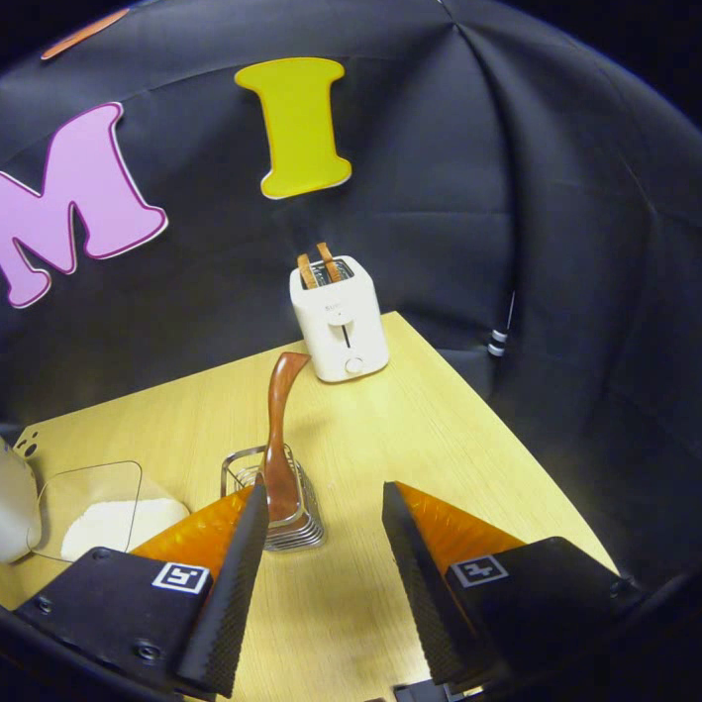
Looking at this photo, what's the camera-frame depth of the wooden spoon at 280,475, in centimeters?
24.0 cm
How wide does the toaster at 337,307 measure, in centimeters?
11.4 cm
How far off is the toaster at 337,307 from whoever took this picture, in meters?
0.423 m
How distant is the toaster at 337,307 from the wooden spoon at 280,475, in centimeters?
26.6 cm
